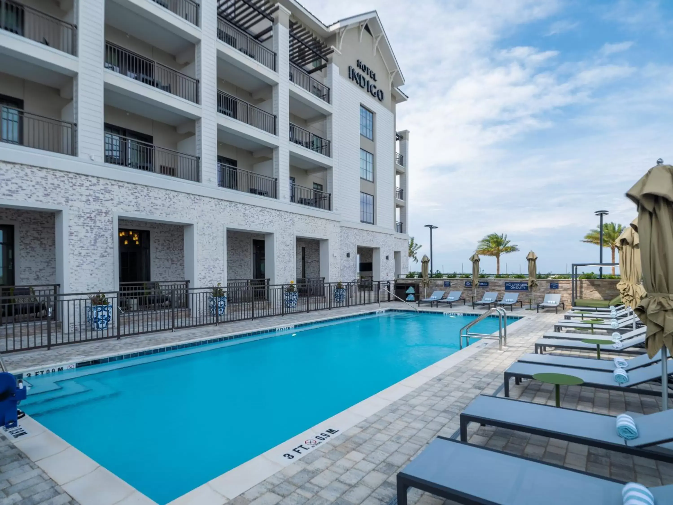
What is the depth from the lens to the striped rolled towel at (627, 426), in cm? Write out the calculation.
Edge pixels: (627, 414), (627, 440)
True span across the view ≈ 20.6 cm
Span in the image = 440 − 414 = 26 px
Focal length ≈ 360 px
Depth = focal length × true span / span in the image = 360 × 20.6 / 26 = 285.2 cm
